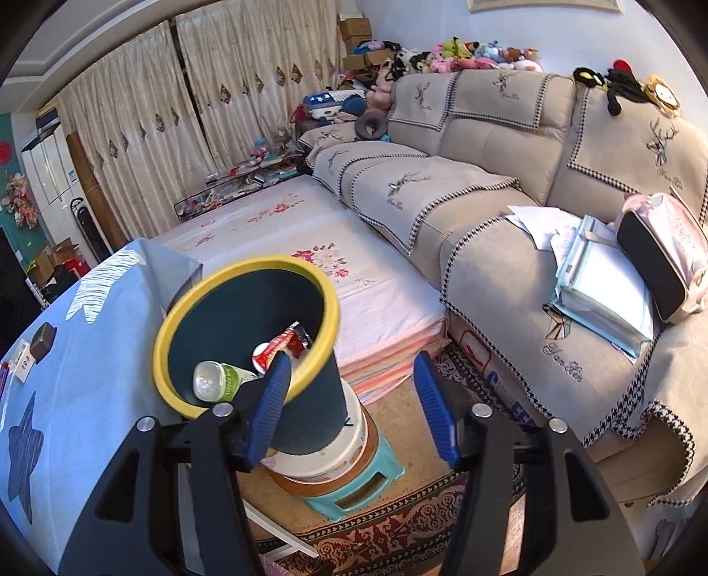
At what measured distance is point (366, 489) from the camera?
22.27 inches

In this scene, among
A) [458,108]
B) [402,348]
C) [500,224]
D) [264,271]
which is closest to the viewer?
[264,271]

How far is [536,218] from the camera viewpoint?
661mm

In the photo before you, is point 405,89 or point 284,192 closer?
point 405,89

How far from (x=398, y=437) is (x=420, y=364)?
0.793 metres

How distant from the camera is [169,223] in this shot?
2.316 meters

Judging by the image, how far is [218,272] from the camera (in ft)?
1.164

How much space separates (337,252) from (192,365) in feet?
3.165

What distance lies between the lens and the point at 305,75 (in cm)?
205.0

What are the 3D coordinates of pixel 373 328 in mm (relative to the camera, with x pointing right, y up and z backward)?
(70, -122, -855)

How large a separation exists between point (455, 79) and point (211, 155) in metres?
2.349

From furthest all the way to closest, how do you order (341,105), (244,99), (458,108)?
(244,99), (341,105), (458,108)

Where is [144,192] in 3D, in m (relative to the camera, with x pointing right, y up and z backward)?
(-2.093, 0.980, -2.032)

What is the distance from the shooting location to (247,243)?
147.3cm

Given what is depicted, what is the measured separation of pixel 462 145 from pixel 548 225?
30.95 inches

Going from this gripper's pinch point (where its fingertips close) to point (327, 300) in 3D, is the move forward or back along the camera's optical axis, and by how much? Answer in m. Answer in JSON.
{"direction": "forward", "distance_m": 0.149}

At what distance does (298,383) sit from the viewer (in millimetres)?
214

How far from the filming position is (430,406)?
88 millimetres

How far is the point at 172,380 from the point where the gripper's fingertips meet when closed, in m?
0.245

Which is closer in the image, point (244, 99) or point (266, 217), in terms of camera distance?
point (266, 217)

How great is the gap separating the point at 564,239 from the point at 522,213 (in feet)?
0.730

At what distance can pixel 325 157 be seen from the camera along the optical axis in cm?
164.6

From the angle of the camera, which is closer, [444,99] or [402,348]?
[402,348]

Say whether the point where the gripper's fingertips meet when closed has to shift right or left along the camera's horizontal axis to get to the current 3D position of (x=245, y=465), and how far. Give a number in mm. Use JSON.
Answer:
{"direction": "left", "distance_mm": 30}

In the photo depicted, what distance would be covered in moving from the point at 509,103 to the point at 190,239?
215.8cm

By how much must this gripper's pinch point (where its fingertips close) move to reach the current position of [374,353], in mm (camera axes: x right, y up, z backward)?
(68, -154, -669)

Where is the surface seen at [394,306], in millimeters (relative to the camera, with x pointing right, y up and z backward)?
(146, -55, -910)
